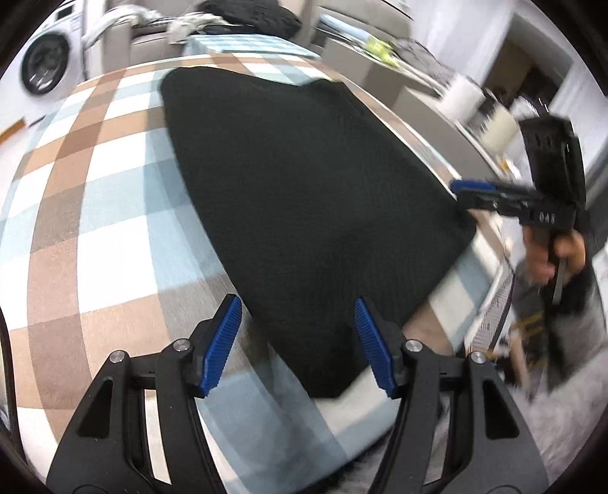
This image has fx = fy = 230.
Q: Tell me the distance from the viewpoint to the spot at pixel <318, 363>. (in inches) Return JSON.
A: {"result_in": 5.0}
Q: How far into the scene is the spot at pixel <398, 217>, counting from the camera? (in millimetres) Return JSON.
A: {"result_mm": 211}
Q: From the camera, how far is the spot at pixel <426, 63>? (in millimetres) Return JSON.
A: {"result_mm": 1706}
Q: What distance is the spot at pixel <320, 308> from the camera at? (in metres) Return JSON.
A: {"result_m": 0.147}
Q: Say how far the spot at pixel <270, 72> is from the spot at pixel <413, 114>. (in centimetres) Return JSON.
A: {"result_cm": 38.9}
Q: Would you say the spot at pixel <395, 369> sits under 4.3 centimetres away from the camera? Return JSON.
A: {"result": false}
